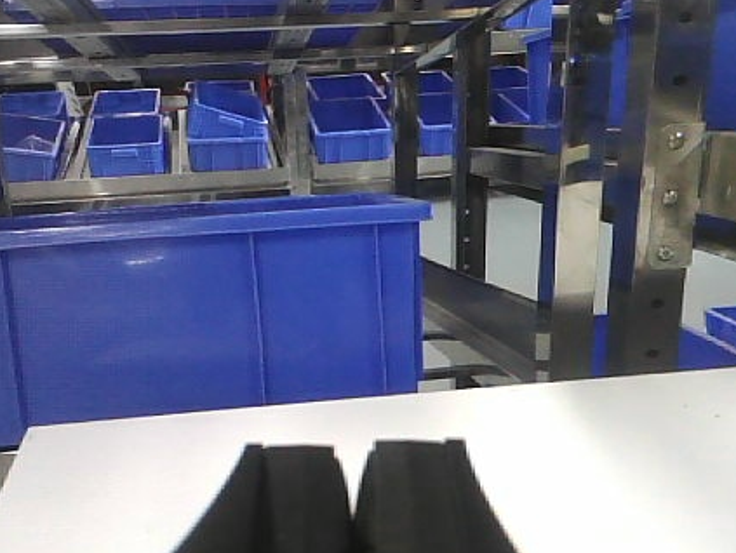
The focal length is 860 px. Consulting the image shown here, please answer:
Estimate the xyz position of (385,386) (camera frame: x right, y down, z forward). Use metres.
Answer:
(0.014, 0.091, 0.708)

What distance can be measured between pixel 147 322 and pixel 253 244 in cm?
10.3

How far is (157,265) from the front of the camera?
2.175ft

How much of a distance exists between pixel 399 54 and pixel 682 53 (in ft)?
1.828

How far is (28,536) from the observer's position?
48.1cm

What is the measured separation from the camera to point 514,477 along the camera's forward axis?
528 mm

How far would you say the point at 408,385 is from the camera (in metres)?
0.713

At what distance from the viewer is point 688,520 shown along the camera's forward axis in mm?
482

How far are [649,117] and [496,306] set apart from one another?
0.326 meters

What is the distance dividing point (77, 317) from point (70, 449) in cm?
12.9

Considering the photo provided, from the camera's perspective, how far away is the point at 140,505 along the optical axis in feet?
1.662

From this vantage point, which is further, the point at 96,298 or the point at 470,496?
the point at 96,298

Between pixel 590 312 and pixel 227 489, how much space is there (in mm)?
670

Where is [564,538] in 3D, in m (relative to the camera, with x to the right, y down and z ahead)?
(0.106, 0.141, 0.466)

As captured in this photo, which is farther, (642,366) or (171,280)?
(642,366)

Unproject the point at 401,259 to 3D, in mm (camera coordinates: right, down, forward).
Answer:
(27, -13, 695)

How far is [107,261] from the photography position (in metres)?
0.656

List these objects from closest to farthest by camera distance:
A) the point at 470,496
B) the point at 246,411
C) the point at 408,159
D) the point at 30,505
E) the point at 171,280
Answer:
the point at 470,496
the point at 30,505
the point at 246,411
the point at 171,280
the point at 408,159

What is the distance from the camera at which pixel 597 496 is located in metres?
0.505

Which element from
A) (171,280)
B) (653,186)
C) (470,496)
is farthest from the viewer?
(653,186)

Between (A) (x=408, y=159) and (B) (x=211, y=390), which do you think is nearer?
(B) (x=211, y=390)

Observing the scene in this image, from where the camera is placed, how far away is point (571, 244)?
28.14 inches

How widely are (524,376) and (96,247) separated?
412 millimetres
